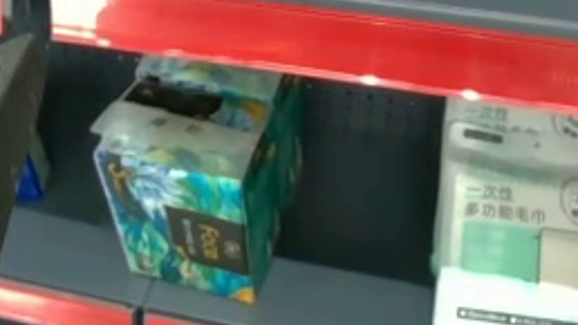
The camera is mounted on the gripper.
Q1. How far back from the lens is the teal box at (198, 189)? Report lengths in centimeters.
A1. 56.9 centimeters.

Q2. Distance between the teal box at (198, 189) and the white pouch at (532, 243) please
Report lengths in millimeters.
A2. Close to 290 millimeters.

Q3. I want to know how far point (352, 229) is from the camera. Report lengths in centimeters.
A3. Looks like 74.1 centimeters.

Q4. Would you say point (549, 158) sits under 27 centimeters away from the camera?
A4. No

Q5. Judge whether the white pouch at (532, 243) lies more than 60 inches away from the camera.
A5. No

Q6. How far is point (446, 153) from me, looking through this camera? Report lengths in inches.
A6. Maybe 26.4 inches.

